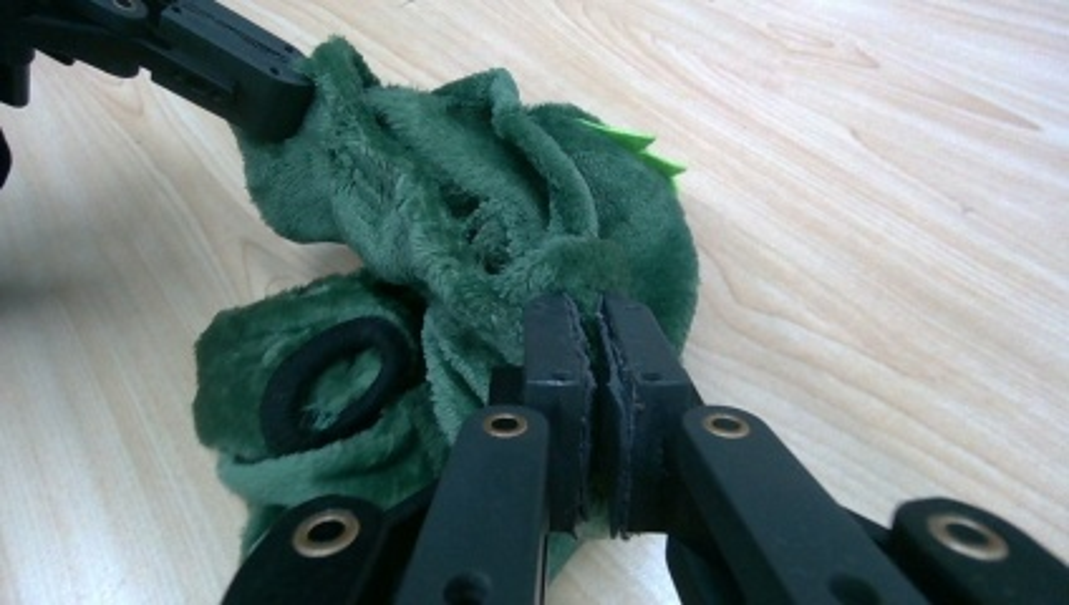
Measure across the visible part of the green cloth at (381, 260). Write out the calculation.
True span: about 15.8 cm
Edge pixels: (198, 361), (618, 131)
Span in the image = sqrt((618 - 198)^2 + (361 - 131)^2) = 479 px
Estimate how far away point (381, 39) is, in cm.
32.9
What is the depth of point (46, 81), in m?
0.34
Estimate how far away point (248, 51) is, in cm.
15.5
